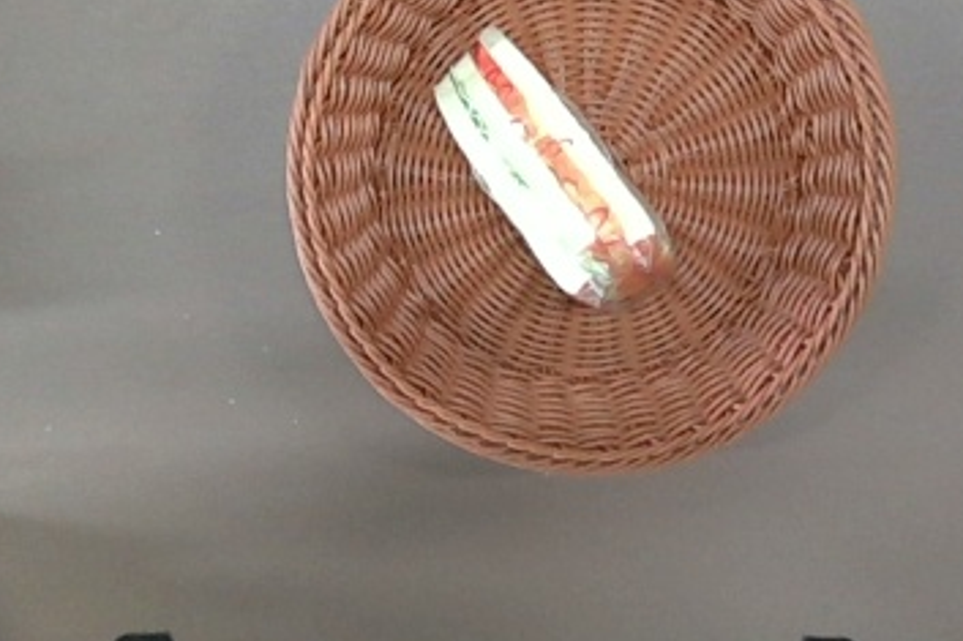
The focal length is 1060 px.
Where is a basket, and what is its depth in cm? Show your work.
Pixel: (705, 42)
Endpoints: (290, 167), (893, 167)
Size in pixels = 893 - 290 = 603 px
Real size ≈ 28.9 cm
Distance from the camera = focal length * real size / size in pixels = 1060 * 28.9 / 603 = 50.8 cm
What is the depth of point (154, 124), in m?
0.553
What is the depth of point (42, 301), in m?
0.570
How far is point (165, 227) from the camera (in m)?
0.564
